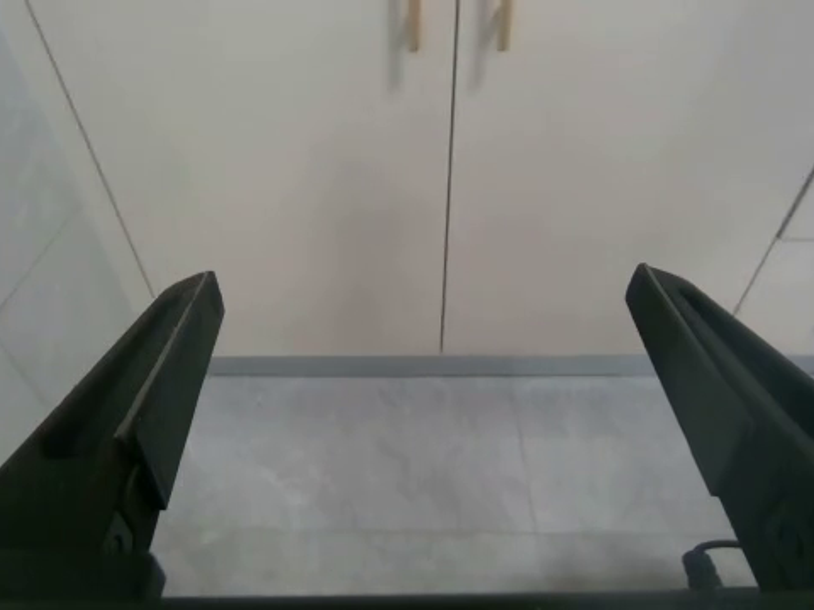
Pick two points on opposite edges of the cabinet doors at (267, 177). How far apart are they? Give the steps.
Real size ≈ 34.7 cm
Opposite edges: (107, 177), (446, 177)
Size in pixels = 446 − 107 = 339 px
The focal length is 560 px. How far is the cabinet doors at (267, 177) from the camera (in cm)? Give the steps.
Depth = focal length × real size ÷ size in pixels = 560 × 34.7 ÷ 339 = 57.3 cm
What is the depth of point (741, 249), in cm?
63.2
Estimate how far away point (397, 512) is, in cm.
70.6
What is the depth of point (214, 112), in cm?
52.1
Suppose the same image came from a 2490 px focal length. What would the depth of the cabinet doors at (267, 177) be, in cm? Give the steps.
Depth = focal length × real size ÷ size in pixels = 2490 × 34.7 ÷ 339 = 254.9 cm
